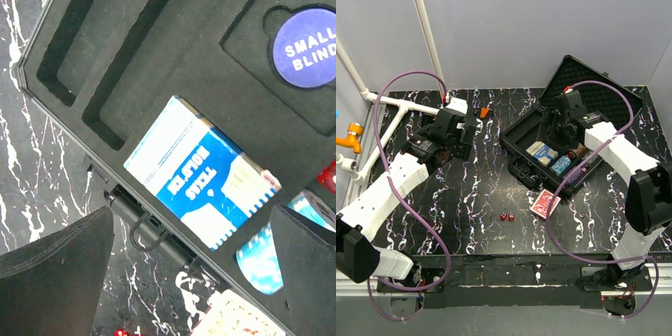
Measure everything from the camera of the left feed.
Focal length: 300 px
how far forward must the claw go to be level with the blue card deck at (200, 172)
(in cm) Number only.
4.7
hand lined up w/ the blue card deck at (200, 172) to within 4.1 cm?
Yes.
